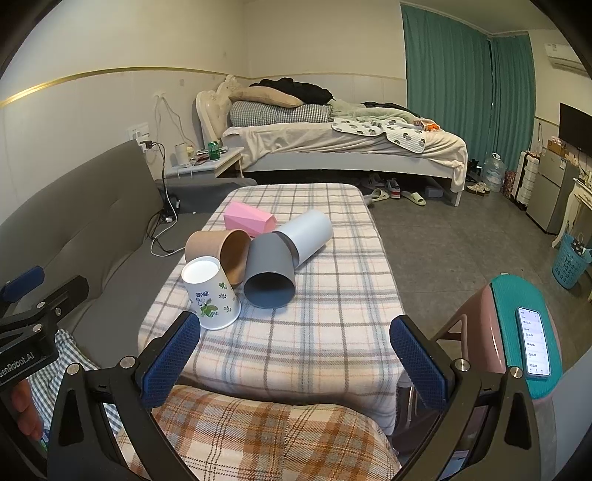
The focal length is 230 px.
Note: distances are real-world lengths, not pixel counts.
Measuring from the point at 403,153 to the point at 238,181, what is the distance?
3.989 feet

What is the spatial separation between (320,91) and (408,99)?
1662mm

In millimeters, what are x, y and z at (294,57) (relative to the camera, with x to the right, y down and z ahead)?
(-14, -2475, 2182)

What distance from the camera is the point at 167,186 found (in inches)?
39.65

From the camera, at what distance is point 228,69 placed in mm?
1795

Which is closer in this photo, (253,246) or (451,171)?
(253,246)

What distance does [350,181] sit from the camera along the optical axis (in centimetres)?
196.1

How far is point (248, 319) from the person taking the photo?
30.2 cm

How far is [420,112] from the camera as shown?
241.7 cm

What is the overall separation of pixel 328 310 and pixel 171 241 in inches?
31.07

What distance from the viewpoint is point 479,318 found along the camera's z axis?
1.076 feet

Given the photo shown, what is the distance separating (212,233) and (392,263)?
3.336 feet

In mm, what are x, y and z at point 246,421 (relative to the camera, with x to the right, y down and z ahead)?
(-46, 164, 167)

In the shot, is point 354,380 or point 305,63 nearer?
point 354,380

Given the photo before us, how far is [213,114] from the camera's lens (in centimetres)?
148.3

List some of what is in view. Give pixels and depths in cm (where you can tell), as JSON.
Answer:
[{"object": "pink cup", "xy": [248, 220], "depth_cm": 43.8}, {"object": "brown cup", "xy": [222, 252]}, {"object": "checked cushion", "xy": [259, 437], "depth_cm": 15.0}, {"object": "checked table", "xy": [326, 333], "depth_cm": 27.6}, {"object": "phone", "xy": [533, 337]}, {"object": "dark grey cup", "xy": [269, 276]}]

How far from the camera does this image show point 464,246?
118.6cm

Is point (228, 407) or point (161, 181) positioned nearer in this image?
point (228, 407)
